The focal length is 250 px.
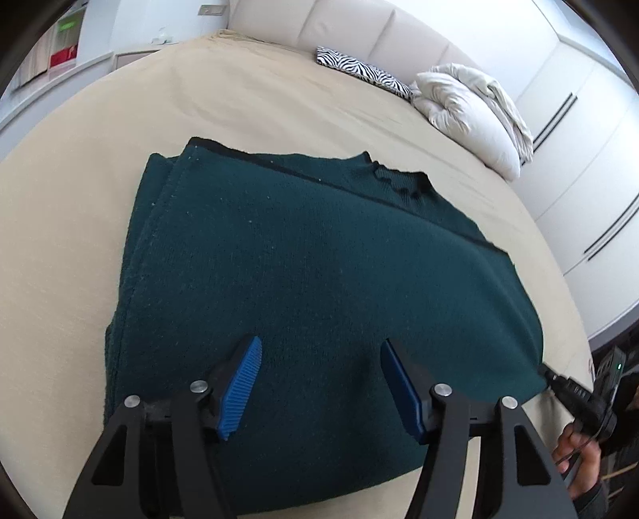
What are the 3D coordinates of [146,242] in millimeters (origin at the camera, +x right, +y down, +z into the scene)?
(-98, -20, 117)

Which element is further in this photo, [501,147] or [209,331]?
[501,147]

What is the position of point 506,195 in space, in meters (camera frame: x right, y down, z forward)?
(0.773, -0.339, 0.752)

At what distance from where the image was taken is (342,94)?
1.782ft

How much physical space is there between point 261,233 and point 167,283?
2.68 inches

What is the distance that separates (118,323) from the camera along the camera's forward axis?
0.292ft

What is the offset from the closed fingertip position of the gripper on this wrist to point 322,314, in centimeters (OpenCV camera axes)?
(0.3, -1.3, 1.4)

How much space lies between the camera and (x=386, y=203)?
0.237m

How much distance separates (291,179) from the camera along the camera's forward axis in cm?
19.7

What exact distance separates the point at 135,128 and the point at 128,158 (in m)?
0.069

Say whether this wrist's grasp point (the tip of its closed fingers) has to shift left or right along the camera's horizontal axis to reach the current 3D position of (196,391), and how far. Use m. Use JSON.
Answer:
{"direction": "left", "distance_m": 0.040}

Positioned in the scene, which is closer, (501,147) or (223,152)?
(223,152)

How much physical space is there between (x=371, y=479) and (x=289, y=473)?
0.049 m

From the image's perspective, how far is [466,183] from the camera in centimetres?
50.9

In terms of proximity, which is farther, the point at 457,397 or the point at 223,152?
the point at 223,152

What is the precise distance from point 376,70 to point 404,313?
146.9cm

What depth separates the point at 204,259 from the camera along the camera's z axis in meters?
0.130

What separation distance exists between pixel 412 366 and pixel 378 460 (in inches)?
2.87

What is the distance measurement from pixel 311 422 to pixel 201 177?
17.8 cm

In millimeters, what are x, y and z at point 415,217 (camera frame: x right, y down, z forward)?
(102, -63, 239)

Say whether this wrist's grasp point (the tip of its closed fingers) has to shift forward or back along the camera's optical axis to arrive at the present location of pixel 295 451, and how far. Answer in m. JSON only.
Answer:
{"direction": "back", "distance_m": 0.029}

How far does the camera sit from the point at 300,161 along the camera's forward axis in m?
0.221

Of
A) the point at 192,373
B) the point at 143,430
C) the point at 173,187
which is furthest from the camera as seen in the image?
the point at 173,187

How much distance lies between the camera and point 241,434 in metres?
0.096

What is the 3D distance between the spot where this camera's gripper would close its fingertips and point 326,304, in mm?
27

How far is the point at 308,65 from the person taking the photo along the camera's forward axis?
74.7cm

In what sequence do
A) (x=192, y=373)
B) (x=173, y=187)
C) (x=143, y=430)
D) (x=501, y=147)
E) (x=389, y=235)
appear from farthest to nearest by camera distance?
(x=501, y=147) > (x=389, y=235) > (x=173, y=187) > (x=192, y=373) > (x=143, y=430)
